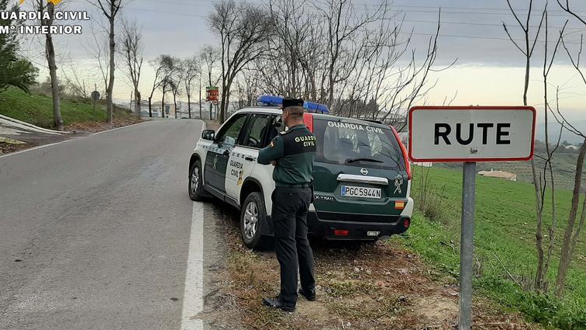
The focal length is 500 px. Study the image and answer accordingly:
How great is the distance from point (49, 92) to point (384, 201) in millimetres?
55553

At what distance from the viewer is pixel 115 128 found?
31.4 meters

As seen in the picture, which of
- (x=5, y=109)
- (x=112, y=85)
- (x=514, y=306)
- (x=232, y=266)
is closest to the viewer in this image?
(x=514, y=306)

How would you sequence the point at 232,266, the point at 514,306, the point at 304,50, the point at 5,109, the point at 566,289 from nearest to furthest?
the point at 514,306
the point at 232,266
the point at 566,289
the point at 304,50
the point at 5,109

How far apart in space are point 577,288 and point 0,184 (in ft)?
37.0

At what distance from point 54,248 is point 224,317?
277cm

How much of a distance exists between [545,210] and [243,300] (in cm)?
2124

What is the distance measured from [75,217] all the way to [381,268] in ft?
14.5

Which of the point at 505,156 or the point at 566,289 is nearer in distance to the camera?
the point at 505,156

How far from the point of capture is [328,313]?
4191mm

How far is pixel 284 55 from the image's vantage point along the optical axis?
505 inches

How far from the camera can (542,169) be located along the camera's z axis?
475 centimetres

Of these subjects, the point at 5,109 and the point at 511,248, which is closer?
the point at 511,248

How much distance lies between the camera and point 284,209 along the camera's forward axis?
4306 millimetres

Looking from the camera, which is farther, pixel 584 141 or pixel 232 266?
pixel 232 266

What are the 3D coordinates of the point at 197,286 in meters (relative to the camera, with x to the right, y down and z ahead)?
(-0.89, 1.13, 4.64)

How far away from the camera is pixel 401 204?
5.43 metres

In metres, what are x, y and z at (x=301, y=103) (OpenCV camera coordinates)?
(0.08, -0.54, 4.40)

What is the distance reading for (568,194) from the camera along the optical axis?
105ft

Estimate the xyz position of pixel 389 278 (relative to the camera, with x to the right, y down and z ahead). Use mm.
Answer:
(996, 1167, 5092)

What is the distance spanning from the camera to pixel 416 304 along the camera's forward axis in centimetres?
429

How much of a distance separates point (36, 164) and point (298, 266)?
1009cm

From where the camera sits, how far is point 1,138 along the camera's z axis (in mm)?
17515
